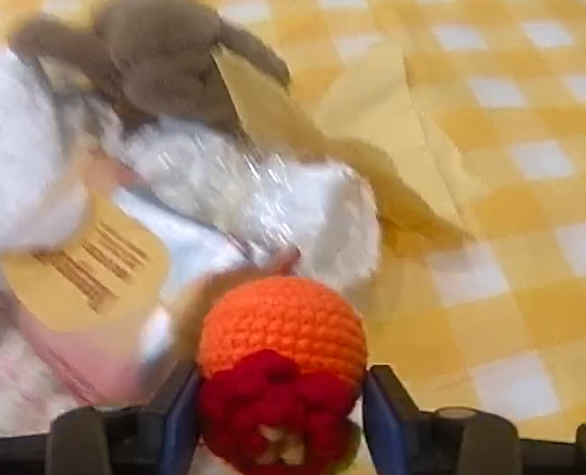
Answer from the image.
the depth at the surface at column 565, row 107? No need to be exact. 34 cm
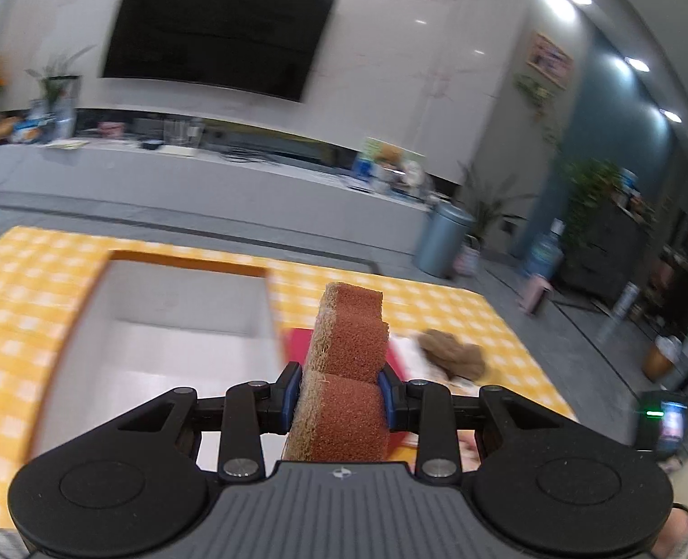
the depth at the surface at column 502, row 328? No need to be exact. 72 cm
